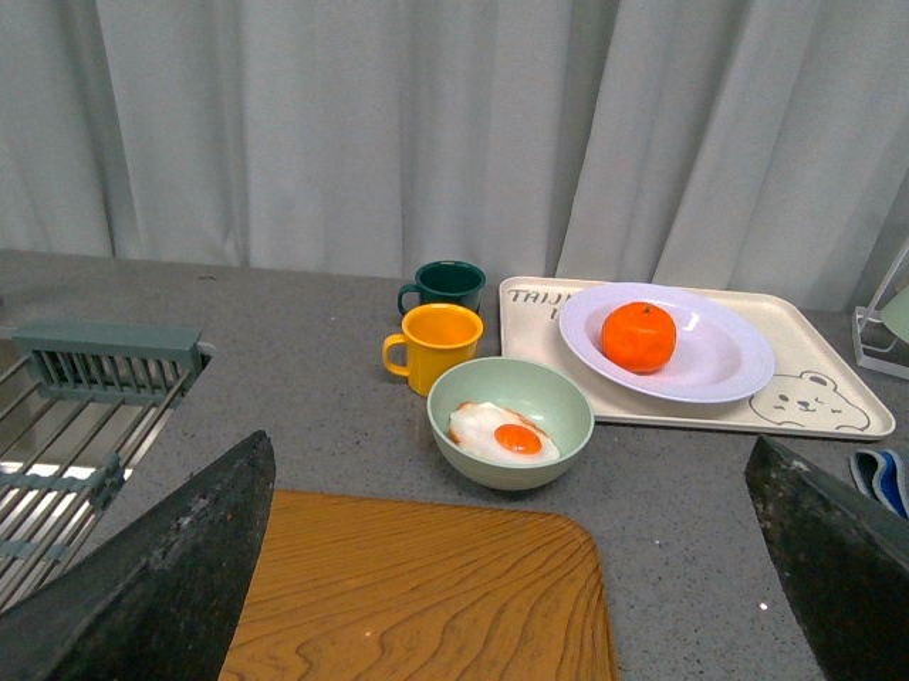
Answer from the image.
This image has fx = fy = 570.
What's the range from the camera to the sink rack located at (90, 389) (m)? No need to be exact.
Close to 0.63 metres.
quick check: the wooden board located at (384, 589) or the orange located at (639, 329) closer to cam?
The wooden board is nearer the lens.
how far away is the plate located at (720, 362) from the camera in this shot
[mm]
I'd say 620 millimetres.
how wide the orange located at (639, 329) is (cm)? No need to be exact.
The orange located at (639, 329): about 7 centimetres.
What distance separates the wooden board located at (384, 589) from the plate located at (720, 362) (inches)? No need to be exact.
I'd say 18 inches.
